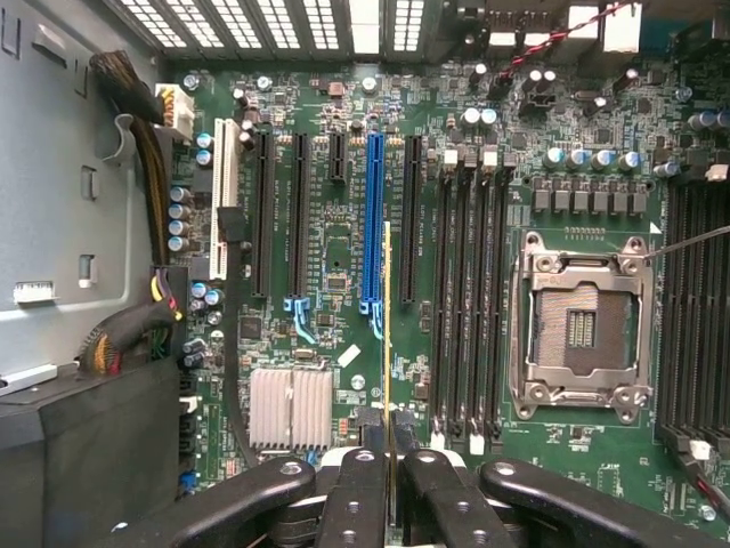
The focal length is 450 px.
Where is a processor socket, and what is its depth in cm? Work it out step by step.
Location: (582, 307)
Opposite edges: (578, 406), (584, 253)
Span in pixels = √((584 - 578)² + (406 - 253)²) = 153 px
Physical span ≈ 8.4 cm
Depth = focal length × physical span / span in pixels = 450 × 8.4 / 153 = 24.7 cm
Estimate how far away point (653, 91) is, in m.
0.245
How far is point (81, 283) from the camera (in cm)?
19.5
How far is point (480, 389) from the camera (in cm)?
24.9
